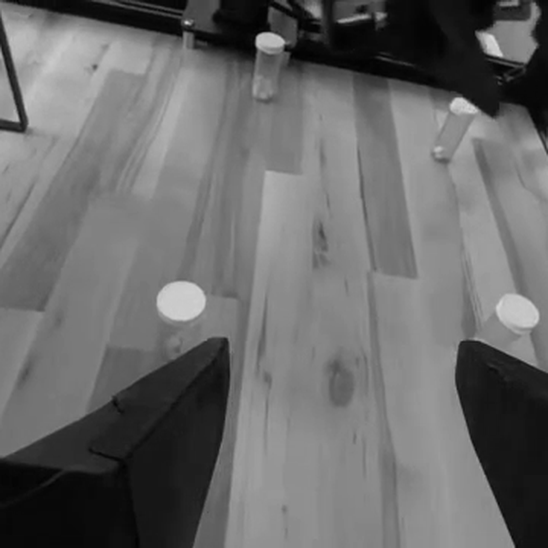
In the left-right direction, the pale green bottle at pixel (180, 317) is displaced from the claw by 7.9 cm left.
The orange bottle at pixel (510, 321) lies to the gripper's right.
